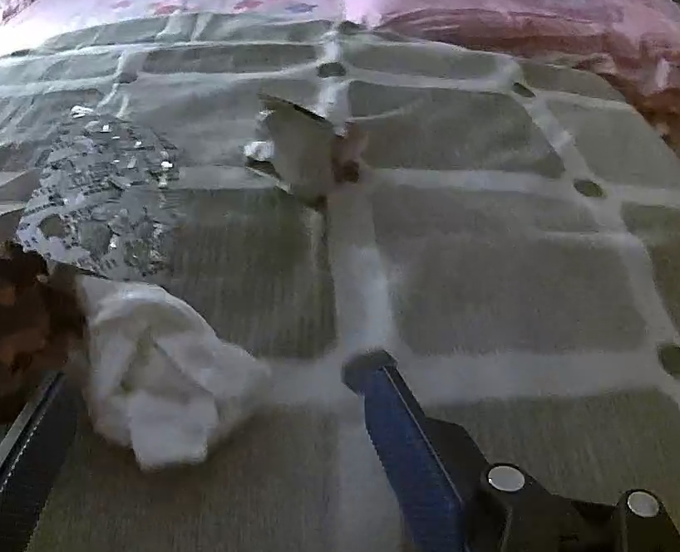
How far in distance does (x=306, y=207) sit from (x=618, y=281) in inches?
5.30

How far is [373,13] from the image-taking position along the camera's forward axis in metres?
0.56

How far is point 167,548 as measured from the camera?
0.11 metres

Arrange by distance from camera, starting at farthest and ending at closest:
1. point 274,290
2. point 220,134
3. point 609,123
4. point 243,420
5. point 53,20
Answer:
point 53,20 → point 609,123 → point 220,134 → point 274,290 → point 243,420

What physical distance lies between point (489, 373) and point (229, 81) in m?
0.21

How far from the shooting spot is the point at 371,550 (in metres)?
0.12

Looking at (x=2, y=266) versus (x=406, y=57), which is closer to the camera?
(x=2, y=266)

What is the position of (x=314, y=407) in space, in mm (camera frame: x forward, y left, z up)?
(145, 6, -38)

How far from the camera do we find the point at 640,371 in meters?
0.16

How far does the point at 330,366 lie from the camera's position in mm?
154

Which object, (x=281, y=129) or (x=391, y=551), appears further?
(x=281, y=129)

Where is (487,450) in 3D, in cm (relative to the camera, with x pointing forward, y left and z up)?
(14.0, -4.5, -5.0)

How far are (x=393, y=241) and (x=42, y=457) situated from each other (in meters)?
0.14

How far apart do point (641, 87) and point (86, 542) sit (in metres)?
0.75

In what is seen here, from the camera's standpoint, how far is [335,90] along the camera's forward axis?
0.27 metres

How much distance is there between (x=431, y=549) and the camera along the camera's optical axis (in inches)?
3.15

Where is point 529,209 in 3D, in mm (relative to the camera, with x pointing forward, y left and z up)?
(215, -85, 28)

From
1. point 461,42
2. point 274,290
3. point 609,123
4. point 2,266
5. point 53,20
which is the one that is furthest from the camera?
point 53,20

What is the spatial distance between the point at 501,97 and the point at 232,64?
167mm

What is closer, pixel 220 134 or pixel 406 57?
pixel 220 134

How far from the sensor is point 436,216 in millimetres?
206

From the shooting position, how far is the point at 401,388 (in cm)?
10.8

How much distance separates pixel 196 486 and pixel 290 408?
0.114 ft
